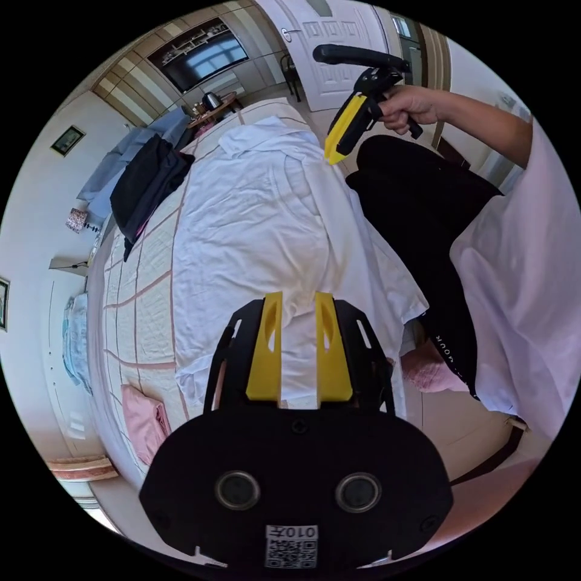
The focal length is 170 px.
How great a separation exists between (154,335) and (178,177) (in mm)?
455

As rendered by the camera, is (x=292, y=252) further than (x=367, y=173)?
No

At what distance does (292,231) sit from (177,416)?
1.332 ft

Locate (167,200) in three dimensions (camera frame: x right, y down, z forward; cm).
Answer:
(-38.9, -29.8, 39.3)

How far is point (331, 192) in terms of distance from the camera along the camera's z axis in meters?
0.252

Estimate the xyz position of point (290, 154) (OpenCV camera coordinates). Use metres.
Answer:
(-0.003, -0.284, 0.271)

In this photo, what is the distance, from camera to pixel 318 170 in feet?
0.873

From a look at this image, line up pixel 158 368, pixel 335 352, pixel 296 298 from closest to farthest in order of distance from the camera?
pixel 335 352, pixel 296 298, pixel 158 368

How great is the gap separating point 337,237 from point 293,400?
22.3cm

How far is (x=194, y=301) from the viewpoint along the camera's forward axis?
0.261 metres

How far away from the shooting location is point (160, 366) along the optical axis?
274mm

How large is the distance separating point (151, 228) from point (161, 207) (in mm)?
75

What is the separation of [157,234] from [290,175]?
0.392m

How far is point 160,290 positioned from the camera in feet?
1.016

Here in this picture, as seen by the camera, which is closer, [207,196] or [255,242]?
[255,242]

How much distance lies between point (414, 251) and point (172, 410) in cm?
56.0

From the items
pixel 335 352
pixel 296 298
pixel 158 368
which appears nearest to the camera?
pixel 335 352

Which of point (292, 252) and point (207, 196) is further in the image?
point (207, 196)

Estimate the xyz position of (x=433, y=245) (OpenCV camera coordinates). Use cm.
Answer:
(25.0, -9.0, 23.1)

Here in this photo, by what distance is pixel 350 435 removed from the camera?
0.042m

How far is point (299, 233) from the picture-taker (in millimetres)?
231

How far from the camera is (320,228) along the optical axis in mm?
228

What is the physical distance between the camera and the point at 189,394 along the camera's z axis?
0.236m
